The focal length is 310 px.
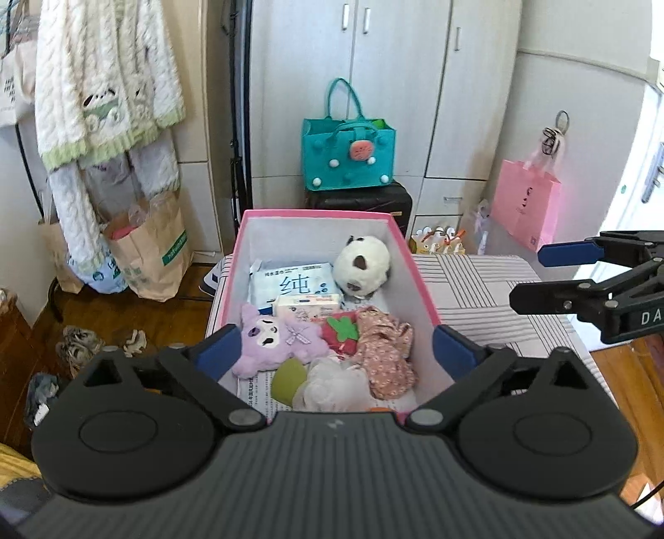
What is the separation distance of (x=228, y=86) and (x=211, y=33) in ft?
0.888

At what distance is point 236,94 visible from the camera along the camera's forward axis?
105.8cm

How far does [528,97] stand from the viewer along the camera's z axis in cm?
93.9

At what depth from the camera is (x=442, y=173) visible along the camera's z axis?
122.0 centimetres

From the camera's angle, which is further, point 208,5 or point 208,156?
point 208,156

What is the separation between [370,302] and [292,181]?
2.632 ft

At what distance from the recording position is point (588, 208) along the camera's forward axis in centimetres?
71.9

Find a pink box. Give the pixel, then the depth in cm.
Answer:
(419,286), 32.9 cm

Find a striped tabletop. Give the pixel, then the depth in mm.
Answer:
(490, 282), 500 mm

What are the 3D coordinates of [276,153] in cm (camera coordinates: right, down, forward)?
(-20.4, -36.5, 104.7)

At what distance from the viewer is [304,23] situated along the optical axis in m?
0.782

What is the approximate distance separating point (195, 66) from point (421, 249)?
3.889 feet

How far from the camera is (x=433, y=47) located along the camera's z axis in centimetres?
88.2

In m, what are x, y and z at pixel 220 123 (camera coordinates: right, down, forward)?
(-0.466, -0.541, 1.125)

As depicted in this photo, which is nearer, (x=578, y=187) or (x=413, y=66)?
(x=578, y=187)

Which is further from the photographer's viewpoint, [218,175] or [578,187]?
[218,175]

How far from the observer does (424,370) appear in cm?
30.1

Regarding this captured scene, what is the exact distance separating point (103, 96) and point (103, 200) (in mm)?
759

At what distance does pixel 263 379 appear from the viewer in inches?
12.65
